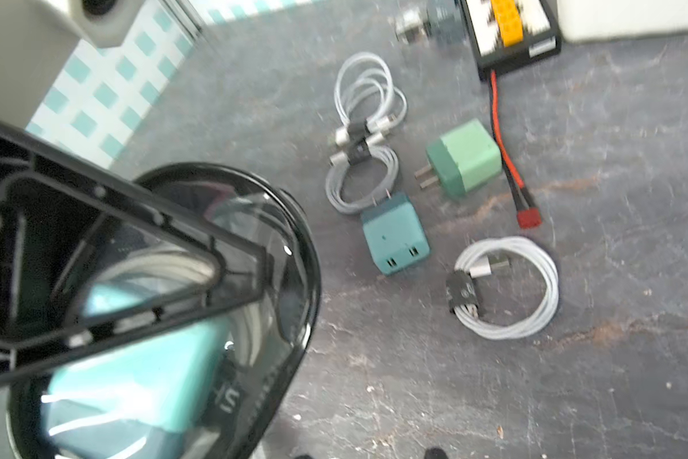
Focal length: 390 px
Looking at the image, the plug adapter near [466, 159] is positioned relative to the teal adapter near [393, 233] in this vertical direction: up.
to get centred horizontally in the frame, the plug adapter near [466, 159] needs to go left.
